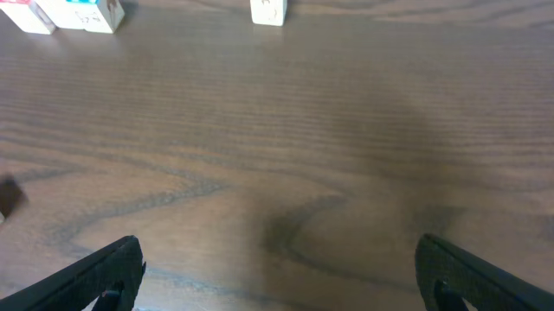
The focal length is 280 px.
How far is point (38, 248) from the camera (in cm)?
17.6
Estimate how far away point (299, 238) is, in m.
0.18
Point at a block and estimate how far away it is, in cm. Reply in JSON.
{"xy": [266, 18], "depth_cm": 26.0}
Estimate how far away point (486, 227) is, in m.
0.18
